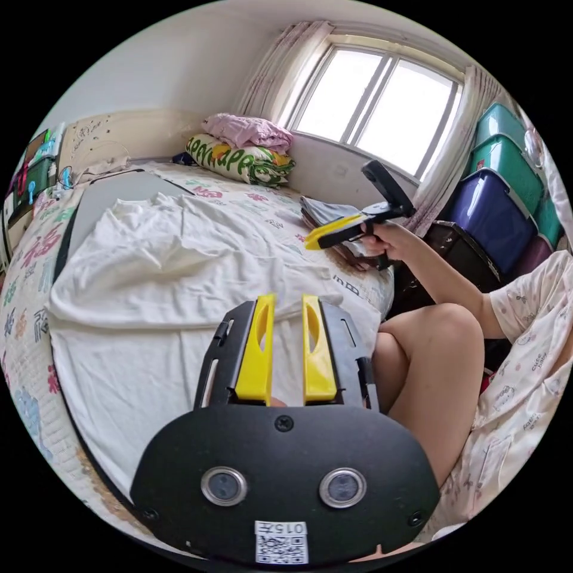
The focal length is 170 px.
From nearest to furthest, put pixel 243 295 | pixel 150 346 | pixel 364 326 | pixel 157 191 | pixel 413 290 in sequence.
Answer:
pixel 150 346 < pixel 243 295 < pixel 364 326 < pixel 157 191 < pixel 413 290

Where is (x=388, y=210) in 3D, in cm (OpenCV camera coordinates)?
(17.2, -14.3, 24.1)

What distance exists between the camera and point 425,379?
0.763ft

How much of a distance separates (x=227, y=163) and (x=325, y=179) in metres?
0.949

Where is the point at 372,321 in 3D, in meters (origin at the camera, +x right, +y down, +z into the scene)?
(0.223, 0.075, 0.416)

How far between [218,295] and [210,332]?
0.079 metres

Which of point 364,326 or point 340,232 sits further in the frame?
point 364,326

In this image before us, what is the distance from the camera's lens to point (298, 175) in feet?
5.106

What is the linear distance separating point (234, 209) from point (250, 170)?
2.832ft

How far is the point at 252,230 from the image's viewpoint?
1.601 ft

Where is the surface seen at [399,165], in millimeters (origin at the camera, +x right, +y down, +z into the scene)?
(1087, -1276, 1156)

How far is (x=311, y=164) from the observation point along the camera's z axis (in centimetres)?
143.2

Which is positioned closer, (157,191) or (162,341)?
(162,341)

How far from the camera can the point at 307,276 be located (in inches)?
16.96

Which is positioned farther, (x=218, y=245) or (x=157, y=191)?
(x=157, y=191)

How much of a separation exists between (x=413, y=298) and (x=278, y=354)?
840 mm

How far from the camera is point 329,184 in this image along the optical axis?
4.744 feet

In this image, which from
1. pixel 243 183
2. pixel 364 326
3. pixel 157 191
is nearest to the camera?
pixel 364 326

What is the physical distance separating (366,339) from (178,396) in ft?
1.230

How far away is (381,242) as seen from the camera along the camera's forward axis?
27.5 cm

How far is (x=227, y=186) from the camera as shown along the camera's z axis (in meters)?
0.984

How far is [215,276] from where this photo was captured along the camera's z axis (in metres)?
0.319

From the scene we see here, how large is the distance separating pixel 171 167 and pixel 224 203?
129.5 cm
